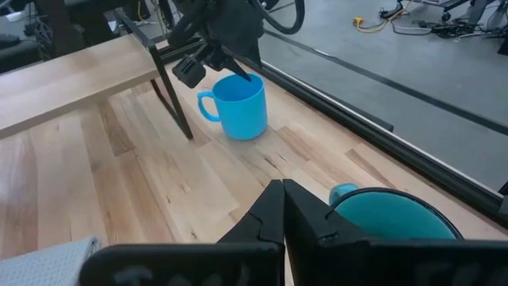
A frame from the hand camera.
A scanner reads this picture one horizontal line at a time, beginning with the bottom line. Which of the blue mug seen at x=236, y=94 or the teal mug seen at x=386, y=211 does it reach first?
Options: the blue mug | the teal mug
the teal mug
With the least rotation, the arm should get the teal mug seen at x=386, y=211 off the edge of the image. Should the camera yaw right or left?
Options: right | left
left
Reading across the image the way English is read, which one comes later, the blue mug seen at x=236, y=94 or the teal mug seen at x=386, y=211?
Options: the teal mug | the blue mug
the teal mug
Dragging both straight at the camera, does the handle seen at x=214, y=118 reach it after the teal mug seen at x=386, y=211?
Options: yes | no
yes
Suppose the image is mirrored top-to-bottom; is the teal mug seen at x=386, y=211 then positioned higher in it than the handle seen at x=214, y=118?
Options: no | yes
yes
